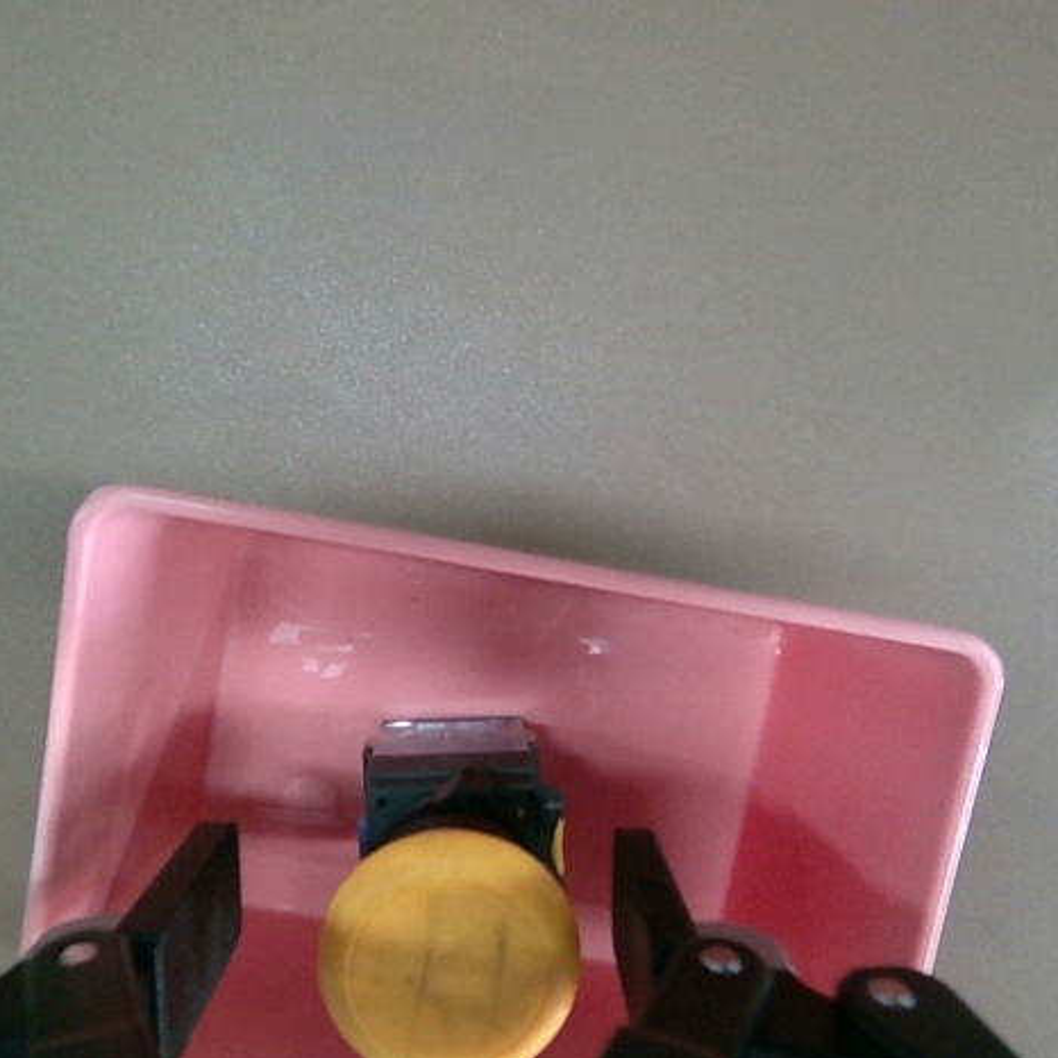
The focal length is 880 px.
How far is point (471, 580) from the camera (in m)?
0.202
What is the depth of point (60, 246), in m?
0.193
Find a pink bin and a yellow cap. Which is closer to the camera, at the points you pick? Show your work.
Pink bin: at (798, 748), depth ~ 19.1 cm
Yellow cap: at (450, 936), depth ~ 12.6 cm
Comparison: 12.6 < 19.1
Closer: yellow cap
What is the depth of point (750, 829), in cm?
20.5
